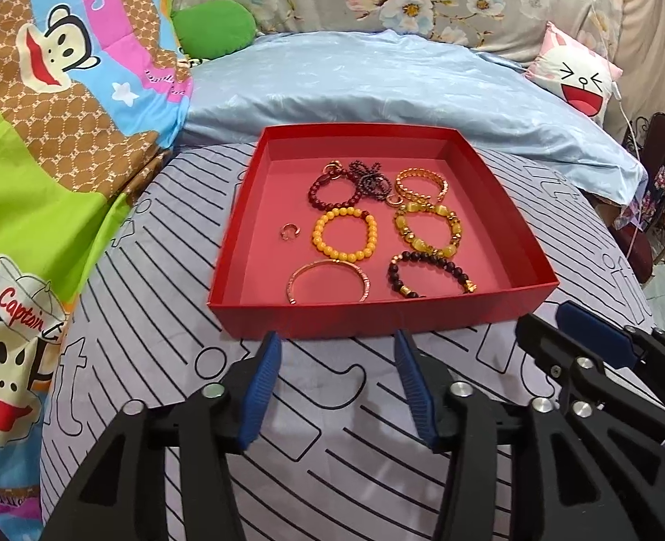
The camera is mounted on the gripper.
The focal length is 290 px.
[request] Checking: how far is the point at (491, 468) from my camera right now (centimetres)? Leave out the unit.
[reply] 4.6
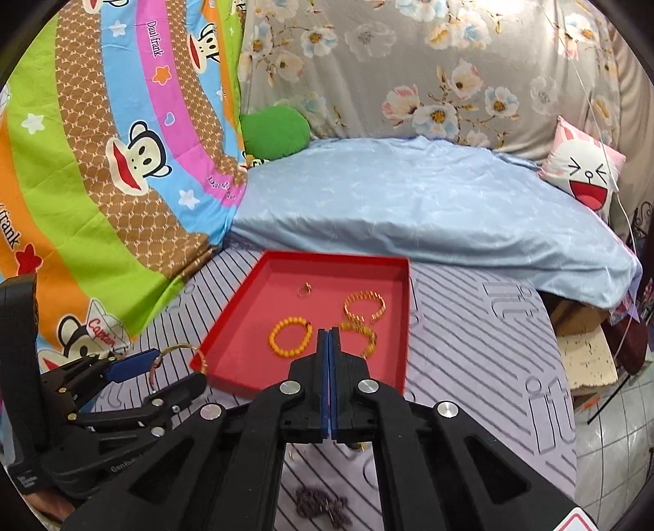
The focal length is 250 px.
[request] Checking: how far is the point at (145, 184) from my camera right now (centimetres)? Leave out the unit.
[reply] 45.5
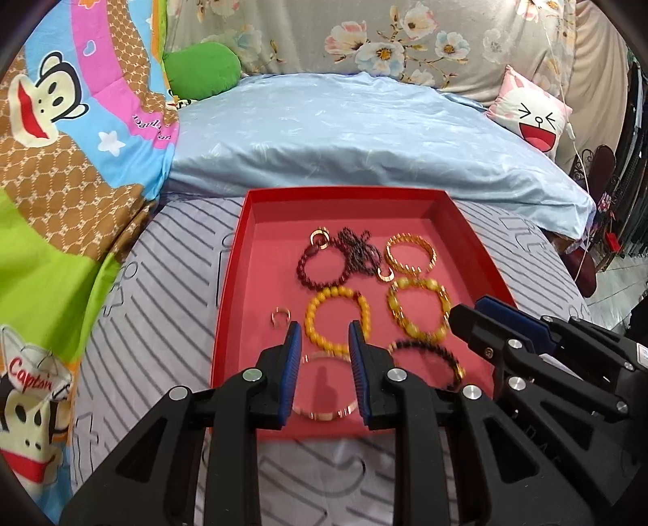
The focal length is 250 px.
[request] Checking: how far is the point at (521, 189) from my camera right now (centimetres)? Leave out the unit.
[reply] 41.5
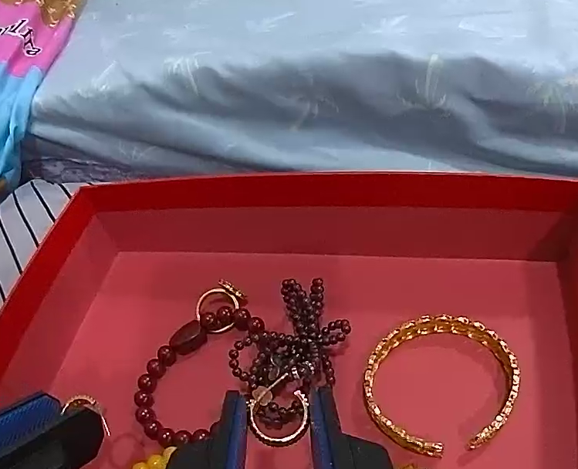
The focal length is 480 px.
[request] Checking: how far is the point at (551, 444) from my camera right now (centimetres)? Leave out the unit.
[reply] 13.9
